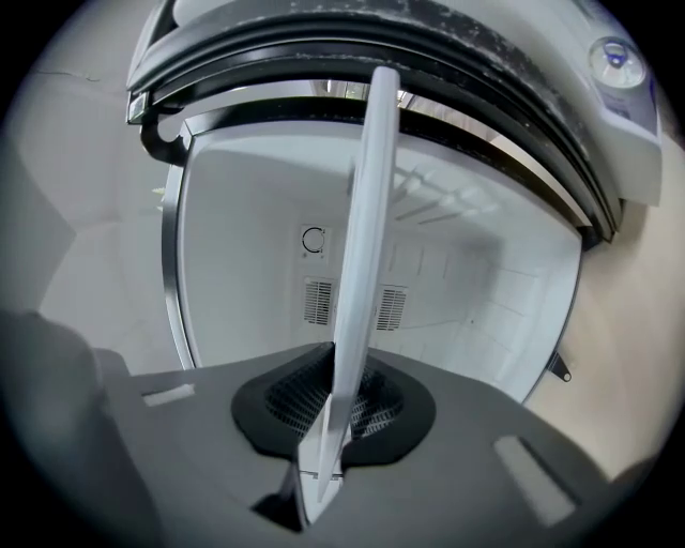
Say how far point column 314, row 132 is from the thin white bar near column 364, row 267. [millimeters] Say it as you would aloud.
Seventy-seven millimetres
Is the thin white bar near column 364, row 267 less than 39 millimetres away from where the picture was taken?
No
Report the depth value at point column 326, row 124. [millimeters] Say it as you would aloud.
Sixty-nine millimetres
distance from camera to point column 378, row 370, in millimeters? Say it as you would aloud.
Seventy millimetres
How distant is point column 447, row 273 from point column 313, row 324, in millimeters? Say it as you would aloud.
Two hundred ninety-nine millimetres
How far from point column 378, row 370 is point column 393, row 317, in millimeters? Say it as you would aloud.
Two hundred sixty-nine millimetres
